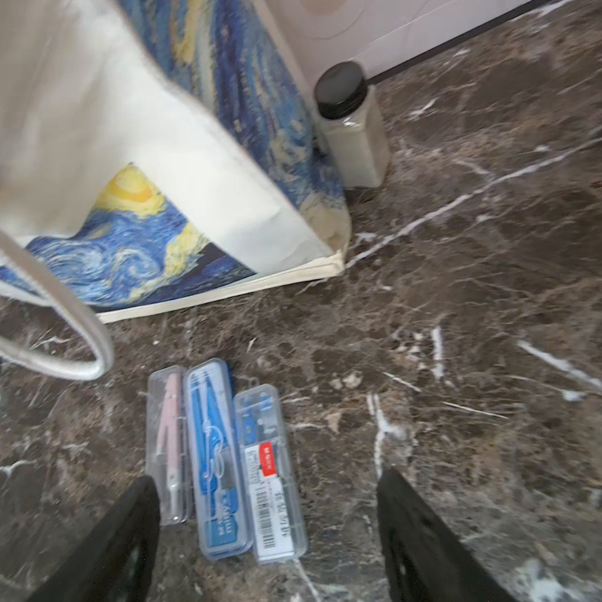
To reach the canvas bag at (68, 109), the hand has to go left.
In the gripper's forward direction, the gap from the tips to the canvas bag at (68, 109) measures 95 mm.
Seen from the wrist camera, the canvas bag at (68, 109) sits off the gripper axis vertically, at 91 mm up.
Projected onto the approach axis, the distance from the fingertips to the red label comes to 138 mm.
